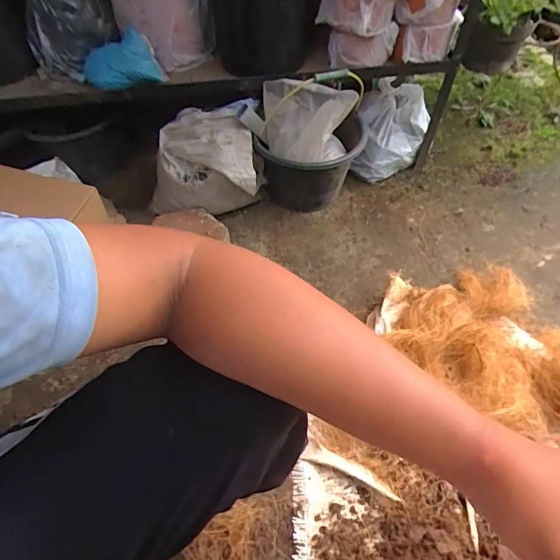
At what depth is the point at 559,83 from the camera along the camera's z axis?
5.358ft

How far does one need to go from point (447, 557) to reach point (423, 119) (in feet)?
3.597

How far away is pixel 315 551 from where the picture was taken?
0.701 metres

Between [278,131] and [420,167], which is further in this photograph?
[420,167]

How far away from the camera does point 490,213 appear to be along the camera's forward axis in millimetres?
1202

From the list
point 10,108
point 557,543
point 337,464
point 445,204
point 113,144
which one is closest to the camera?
point 557,543

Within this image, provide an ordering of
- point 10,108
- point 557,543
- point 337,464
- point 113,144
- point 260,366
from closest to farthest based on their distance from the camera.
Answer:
point 557,543 < point 260,366 < point 337,464 < point 10,108 < point 113,144

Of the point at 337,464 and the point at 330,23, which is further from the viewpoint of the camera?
the point at 330,23

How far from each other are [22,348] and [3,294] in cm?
3.5

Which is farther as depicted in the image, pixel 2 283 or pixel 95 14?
pixel 95 14

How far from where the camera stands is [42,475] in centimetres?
38.8

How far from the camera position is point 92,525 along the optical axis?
39.8 centimetres

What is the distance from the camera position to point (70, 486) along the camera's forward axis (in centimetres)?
39.5

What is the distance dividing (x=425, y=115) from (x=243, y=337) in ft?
3.857

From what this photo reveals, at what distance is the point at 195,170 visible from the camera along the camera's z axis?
3.260ft

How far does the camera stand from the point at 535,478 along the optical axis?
0.235 metres

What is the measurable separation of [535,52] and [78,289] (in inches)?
90.75

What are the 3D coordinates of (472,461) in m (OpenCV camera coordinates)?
(0.115, 0.109, 0.252)

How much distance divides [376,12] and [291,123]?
30.4 centimetres

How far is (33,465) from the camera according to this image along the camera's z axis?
385 mm

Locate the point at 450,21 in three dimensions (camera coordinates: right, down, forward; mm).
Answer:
(400, -606, 981)

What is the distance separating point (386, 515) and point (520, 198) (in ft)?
3.223

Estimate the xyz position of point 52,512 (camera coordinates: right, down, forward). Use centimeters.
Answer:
(-21.1, 21.6, 38.8)
